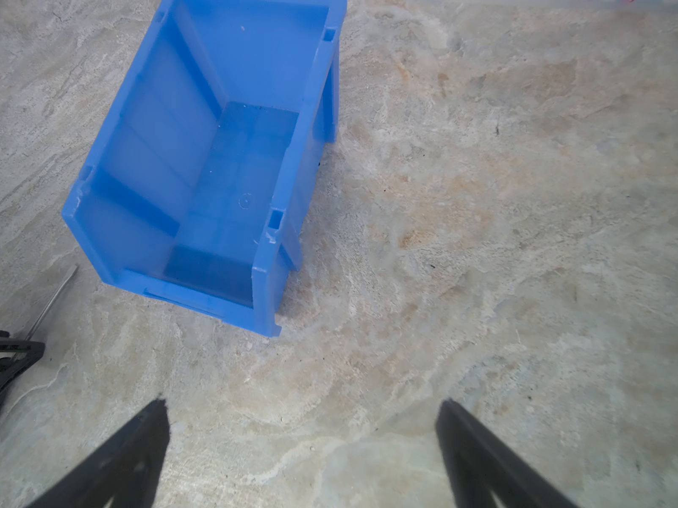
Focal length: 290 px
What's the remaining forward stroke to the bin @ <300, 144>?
about 0.135 meters

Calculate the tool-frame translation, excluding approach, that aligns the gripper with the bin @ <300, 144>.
0.009 meters left, then 0.064 meters up

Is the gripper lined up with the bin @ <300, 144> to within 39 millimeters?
no

